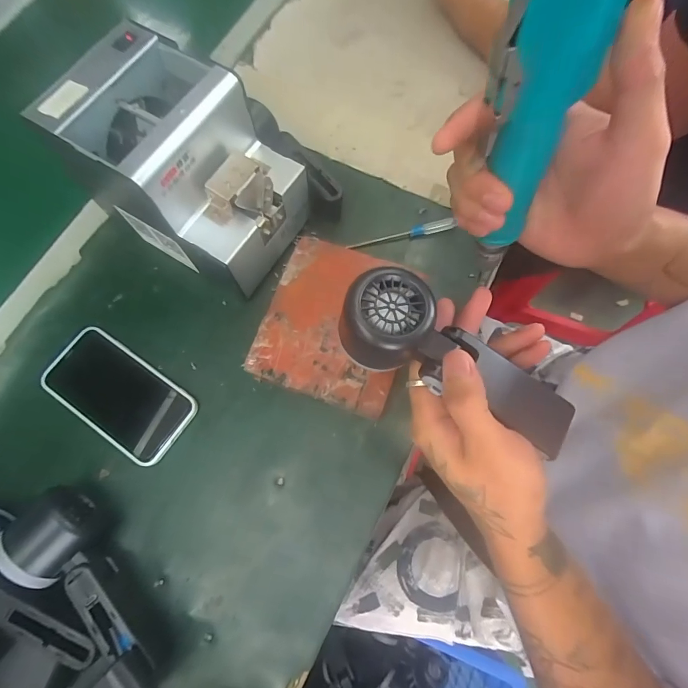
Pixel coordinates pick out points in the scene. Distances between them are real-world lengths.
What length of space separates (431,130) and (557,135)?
0.302 m

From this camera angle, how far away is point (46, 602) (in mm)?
297

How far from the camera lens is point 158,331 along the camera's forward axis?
1.330 feet

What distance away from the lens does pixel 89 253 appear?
1.380 feet

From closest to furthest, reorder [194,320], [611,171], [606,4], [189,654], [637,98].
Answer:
1. [606,4]
2. [637,98]
3. [611,171]
4. [189,654]
5. [194,320]

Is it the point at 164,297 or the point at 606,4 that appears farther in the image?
the point at 164,297

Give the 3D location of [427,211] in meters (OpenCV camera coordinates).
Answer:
(0.094, -0.149, 0.438)

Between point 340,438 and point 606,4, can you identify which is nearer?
point 606,4

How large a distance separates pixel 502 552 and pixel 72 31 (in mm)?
1243

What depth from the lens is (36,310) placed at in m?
0.402

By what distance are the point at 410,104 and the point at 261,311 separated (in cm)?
32.4

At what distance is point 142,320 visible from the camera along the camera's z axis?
0.409 metres

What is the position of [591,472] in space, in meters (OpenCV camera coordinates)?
(0.196, 0.102, 0.310)

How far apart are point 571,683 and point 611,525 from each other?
0.326ft

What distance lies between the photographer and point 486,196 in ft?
0.779

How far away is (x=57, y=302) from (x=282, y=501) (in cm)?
30.9

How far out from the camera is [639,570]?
0.843 feet

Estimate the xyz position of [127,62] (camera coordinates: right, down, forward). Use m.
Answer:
(-0.182, -0.237, 0.329)

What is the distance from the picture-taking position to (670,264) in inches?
10.63

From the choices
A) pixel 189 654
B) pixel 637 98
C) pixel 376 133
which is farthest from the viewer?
pixel 376 133

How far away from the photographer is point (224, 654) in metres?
0.316

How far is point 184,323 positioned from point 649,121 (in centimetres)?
39.2

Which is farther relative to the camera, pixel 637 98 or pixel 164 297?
pixel 164 297
